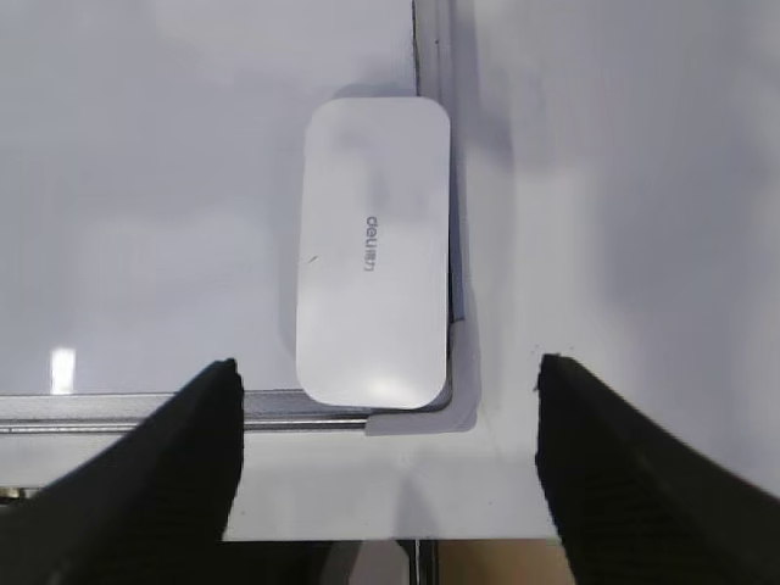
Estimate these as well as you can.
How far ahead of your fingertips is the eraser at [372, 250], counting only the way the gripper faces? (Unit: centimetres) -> around 12.0 centimetres
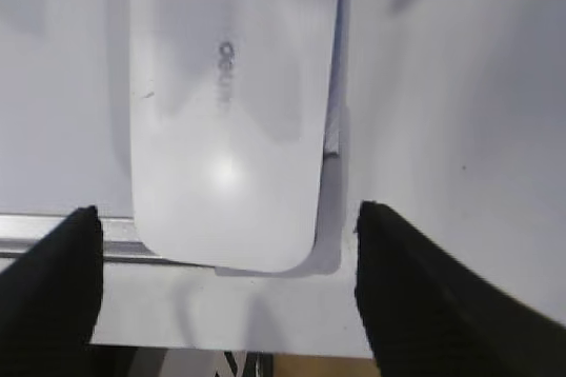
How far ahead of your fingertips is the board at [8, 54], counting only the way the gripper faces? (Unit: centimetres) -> around 9.8 centimetres
